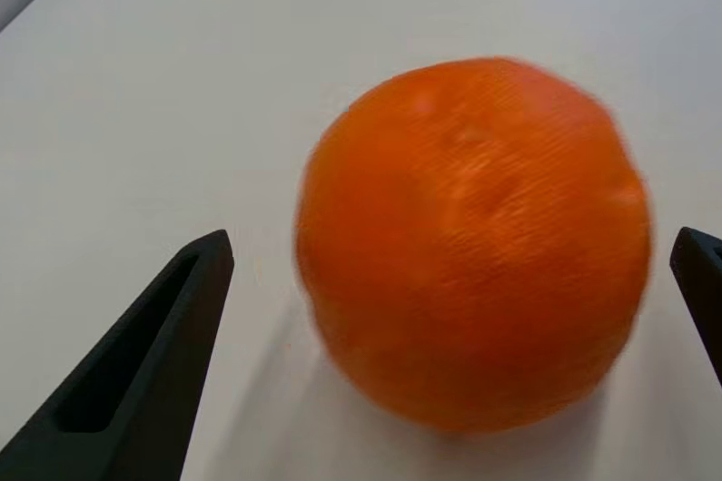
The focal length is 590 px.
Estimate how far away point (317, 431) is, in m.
0.148
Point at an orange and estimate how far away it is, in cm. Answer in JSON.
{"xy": [473, 238], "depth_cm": 9.2}
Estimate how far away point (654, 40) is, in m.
0.219
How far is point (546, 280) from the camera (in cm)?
9.4
